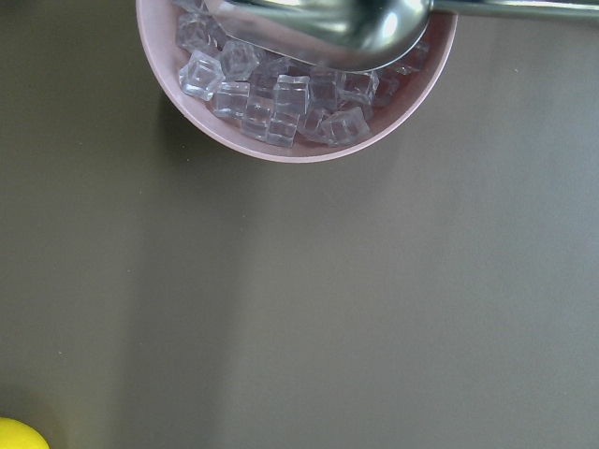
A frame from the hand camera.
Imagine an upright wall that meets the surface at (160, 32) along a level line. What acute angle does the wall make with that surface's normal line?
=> 79 degrees
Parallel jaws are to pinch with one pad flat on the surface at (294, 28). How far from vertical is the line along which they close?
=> 31 degrees
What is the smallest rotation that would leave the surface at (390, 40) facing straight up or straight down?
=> 37 degrees
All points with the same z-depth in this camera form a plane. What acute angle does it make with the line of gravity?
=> 87 degrees
